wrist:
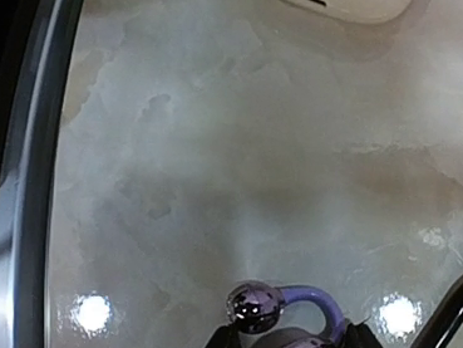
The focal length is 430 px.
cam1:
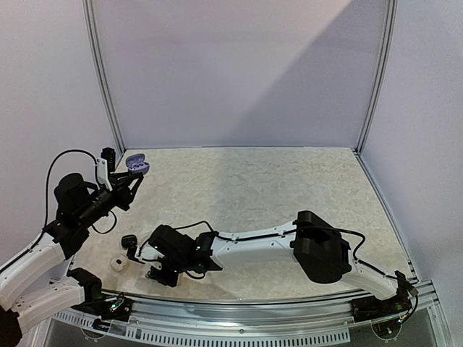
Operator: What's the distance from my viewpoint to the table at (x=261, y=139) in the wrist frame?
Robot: 0.116 metres.
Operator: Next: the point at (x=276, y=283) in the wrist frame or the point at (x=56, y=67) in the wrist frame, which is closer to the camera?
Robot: The point at (x=276, y=283) in the wrist frame.
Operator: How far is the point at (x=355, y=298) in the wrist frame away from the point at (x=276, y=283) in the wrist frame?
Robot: 0.020 metres.
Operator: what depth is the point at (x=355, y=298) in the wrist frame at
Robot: 0.102 metres.
